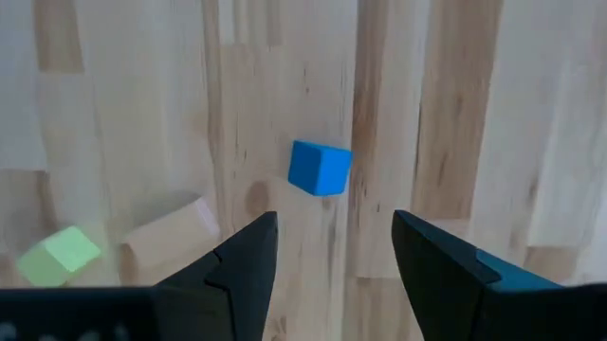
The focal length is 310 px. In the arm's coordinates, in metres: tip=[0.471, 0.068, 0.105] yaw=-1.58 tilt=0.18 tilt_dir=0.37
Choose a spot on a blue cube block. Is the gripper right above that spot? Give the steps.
Blue cube block: at (319, 169)
Spot straight below the gripper: (335, 172)
Offset right in the image ≈ -0.010 m
Offset up in the image ≈ 0.004 m
Image right, in the arm's axes = (cos(yaw), sin(yaw)) = (cos(-1.58), sin(-1.58)) = (-0.009, -1.000)
Image up, in the arm's axes = (-sin(yaw), cos(yaw)) = (1.000, -0.009)
Move = offset right * image right + offset up * image up = -0.010 * (-0.009, -1.000) + 0.004 * (1.000, -0.009) = (0.004, 0.010) m
Goal = tip + move = (0.471, 0.068) + (0.004, 0.010) = (0.475, 0.078) m
Length of the move = sqrt(0.004^2 + 0.010^2) = 0.011 m
Lined up (within 0.02 m)? 0.011 < 0.02, so yes
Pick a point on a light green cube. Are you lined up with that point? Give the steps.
Light green cube: at (51, 263)
Spot straight below the gripper: (335, 172)
Offset right in the image ≈ -0.218 m
Offset up in the image ≈ -0.077 m
Image right, in the arm's axes = (cos(yaw), sin(yaw)) = (cos(-1.58), sin(-1.58)) = (-0.009, -1.000)
Image up, in the arm's axes = (-sin(yaw), cos(yaw)) = (1.000, -0.009)
Move = offset right * image right + offset up * image up = -0.218 * (-0.009, -1.000) + (-0.077) * (1.000, -0.009) = (-0.075, 0.219) m
Goal = tip + move = (0.471, 0.068) + (-0.075, 0.219) = (0.396, 0.287) m
Length of the move = sqrt((-0.075)^2 + 0.219^2) = 0.231 m
Lined up (within 0.02 m)? 0.231 >= 0.02, so no
